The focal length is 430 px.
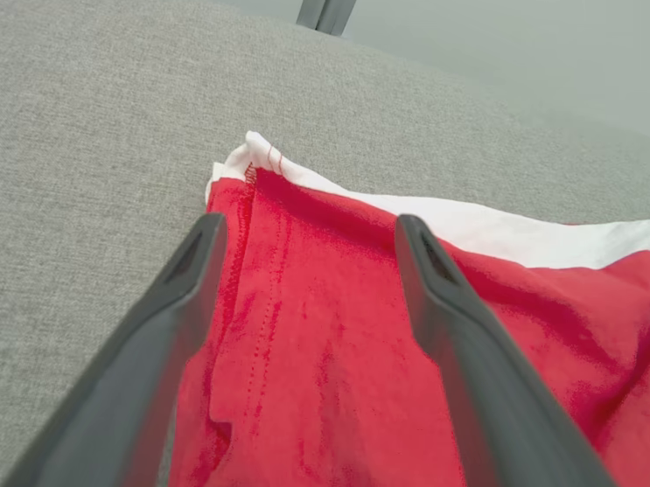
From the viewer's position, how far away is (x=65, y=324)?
0.140m

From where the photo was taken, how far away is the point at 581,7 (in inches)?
25.70

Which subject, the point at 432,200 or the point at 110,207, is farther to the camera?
the point at 432,200

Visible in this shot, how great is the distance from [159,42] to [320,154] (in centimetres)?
12.5

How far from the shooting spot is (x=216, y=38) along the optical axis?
27.1 centimetres

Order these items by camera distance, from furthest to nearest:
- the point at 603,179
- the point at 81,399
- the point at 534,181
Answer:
1. the point at 603,179
2. the point at 534,181
3. the point at 81,399

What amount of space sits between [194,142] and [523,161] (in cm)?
23.4

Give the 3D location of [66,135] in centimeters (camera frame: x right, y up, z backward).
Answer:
(-11.7, 4.9, -18.1)

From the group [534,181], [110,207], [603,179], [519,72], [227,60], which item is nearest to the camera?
[110,207]

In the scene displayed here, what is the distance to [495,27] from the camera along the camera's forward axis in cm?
66.4

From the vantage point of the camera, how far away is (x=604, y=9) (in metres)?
0.661

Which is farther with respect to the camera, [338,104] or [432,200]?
[338,104]

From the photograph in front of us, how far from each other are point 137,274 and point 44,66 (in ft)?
0.437

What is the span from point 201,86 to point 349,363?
171 millimetres

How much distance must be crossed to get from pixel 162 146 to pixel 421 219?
0.146 meters

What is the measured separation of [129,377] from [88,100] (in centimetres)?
18.2

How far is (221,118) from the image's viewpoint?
0.223 meters

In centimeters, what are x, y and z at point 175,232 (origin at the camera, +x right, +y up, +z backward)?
(-6.2, 0.5, -17.4)

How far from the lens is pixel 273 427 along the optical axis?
13.9 centimetres

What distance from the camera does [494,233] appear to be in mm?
225

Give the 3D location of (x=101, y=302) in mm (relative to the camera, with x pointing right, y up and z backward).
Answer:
(-79, -21, -148)

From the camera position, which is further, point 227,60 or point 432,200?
point 227,60

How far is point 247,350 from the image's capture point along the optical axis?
149 millimetres
